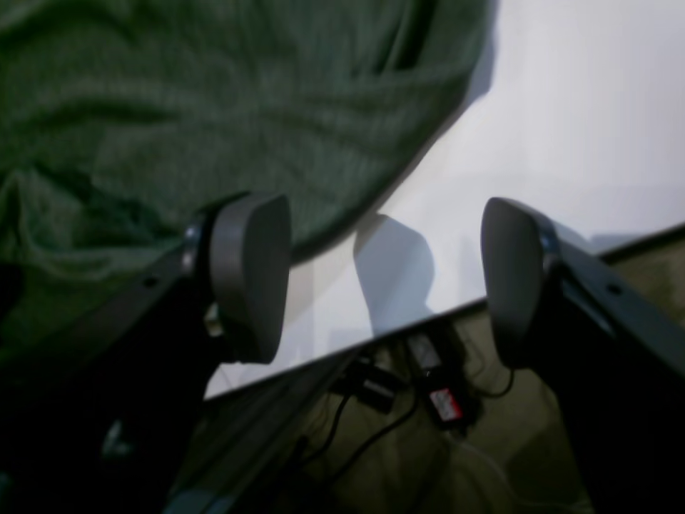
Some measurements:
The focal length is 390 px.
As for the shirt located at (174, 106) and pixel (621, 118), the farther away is the shirt located at (174, 106).
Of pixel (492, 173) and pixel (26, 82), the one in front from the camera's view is pixel (492, 173).
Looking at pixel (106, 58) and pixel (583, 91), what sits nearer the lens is pixel (583, 91).
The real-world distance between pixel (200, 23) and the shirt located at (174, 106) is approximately 3.4 cm.
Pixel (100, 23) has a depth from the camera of 18.0 cm.
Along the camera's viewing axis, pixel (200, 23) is 15.8 cm out.
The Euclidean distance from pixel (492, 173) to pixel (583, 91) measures 3.8 cm.
